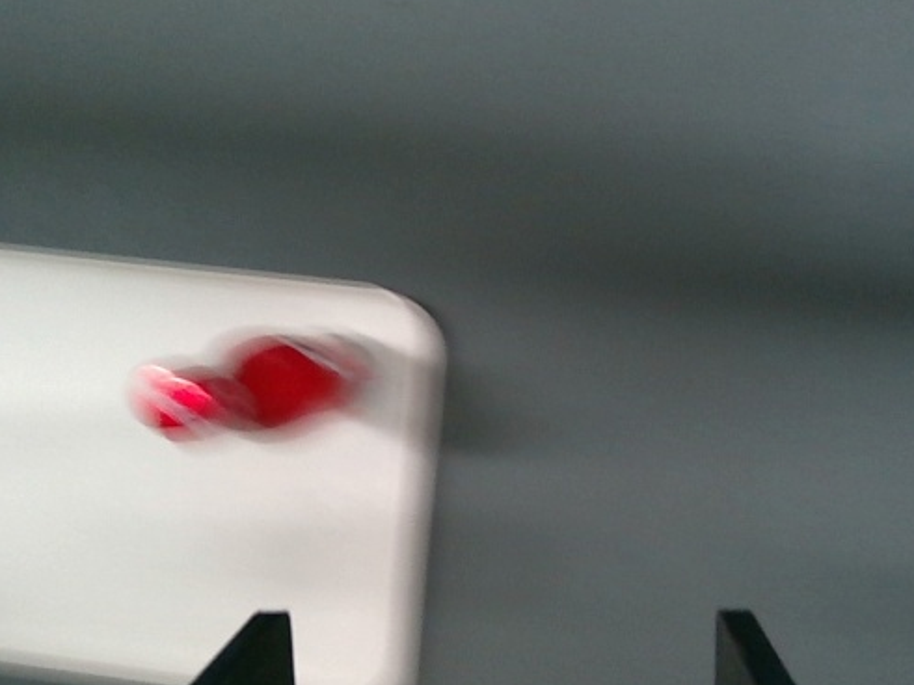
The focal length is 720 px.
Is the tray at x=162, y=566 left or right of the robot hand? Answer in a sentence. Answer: In this image, the tray at x=162, y=566 sits on the gripper's left.
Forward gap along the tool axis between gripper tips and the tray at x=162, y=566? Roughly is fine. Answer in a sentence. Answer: The gripper's remaining advance to be level with the tray at x=162, y=566 is 29 centimetres.
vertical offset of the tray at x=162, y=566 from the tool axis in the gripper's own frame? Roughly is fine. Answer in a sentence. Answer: For the arm to point straight at the tray at x=162, y=566, its up/down shift in the gripper frame is 10 centimetres down.
